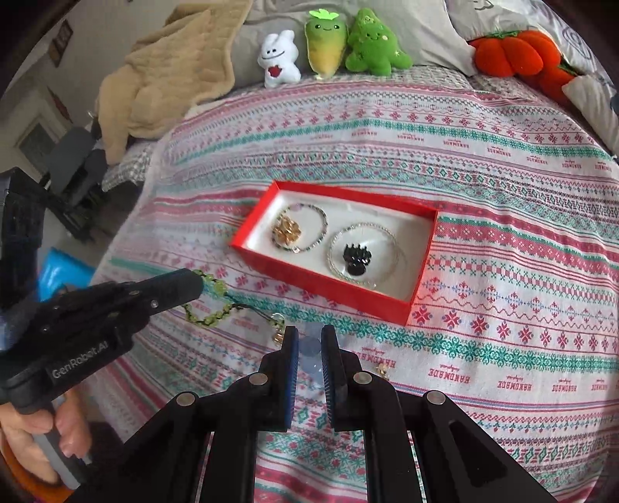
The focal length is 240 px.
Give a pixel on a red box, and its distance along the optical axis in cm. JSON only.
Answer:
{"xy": [324, 286], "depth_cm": 19.7}

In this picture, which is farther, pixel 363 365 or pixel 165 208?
pixel 165 208

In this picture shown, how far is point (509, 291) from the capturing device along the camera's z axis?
0.171m

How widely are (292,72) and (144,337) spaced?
0.676m

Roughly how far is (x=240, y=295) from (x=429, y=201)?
239mm

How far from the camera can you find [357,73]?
44.3cm

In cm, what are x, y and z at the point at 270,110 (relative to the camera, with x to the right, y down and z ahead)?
(-8.1, -32.7, 39.8)

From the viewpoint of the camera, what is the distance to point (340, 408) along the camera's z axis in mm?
70

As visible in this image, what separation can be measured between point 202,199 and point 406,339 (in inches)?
14.03

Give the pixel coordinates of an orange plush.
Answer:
[517,54]

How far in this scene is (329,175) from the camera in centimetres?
28.9

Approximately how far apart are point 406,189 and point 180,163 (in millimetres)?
520

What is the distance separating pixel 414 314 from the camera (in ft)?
0.655

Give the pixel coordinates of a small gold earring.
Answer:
(382, 369)

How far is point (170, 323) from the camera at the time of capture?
0.268m

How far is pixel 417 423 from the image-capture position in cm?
6.3

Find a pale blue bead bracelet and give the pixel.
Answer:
(310, 354)

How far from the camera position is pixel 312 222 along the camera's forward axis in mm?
236

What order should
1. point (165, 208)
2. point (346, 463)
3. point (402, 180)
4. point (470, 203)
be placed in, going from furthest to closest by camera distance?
point (165, 208) → point (402, 180) → point (470, 203) → point (346, 463)

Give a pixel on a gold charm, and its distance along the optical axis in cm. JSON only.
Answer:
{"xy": [286, 229], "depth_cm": 23.6}

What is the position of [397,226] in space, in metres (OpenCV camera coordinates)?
(0.078, -0.041, 0.202)

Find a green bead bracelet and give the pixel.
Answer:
(216, 310)

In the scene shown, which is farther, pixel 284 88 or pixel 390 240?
pixel 284 88
